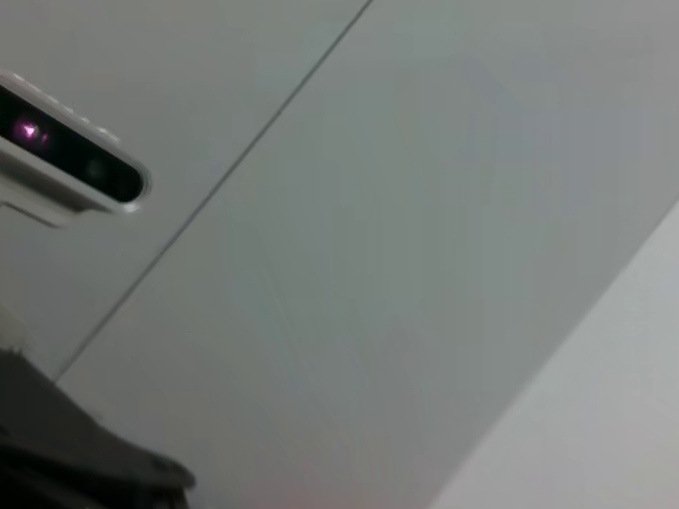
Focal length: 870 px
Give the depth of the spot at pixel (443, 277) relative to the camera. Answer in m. Approximately 0.753 m
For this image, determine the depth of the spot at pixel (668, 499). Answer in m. Approximately 0.699 m
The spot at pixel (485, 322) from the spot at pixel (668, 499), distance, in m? Approximately 0.211 m
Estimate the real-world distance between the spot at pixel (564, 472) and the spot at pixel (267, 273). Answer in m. Approximately 0.326 m
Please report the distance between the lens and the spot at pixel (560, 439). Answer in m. Approximately 0.787 m
